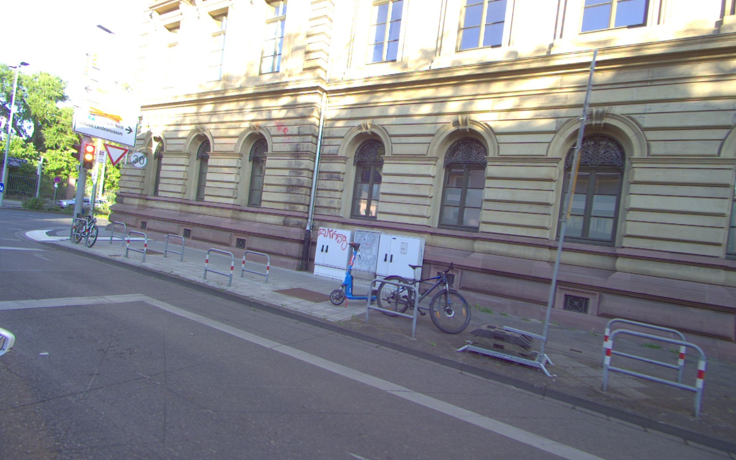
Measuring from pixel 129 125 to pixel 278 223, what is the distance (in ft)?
23.4

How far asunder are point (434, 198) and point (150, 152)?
13689 mm

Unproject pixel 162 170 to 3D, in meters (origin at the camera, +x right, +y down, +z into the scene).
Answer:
(-8.76, -2.87, 16.02)

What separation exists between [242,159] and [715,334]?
45.0 feet

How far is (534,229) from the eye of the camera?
8.79 metres

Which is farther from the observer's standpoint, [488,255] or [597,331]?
[488,255]

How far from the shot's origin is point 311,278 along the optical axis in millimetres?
10490

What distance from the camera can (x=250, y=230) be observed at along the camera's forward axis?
42.0 feet

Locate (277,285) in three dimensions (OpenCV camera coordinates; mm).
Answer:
(-2186, 1031, 8973)

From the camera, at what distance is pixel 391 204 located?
422 inches

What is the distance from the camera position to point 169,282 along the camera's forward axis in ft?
27.4

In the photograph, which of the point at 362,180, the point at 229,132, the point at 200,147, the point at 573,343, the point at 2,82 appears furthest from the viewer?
the point at 2,82

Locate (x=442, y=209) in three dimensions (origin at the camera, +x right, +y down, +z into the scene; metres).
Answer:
(2.04, -0.83, 10.57)

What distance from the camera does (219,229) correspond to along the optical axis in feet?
45.2

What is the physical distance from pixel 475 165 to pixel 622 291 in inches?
176

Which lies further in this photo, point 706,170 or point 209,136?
point 209,136

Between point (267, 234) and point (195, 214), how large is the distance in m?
4.71

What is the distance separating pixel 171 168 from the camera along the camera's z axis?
15.7 m

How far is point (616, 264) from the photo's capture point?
8.20 metres

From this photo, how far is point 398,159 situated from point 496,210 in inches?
121

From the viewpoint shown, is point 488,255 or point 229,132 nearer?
point 488,255

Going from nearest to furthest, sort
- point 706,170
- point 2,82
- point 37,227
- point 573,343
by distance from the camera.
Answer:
point 573,343
point 706,170
point 37,227
point 2,82

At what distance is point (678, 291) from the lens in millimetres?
7245
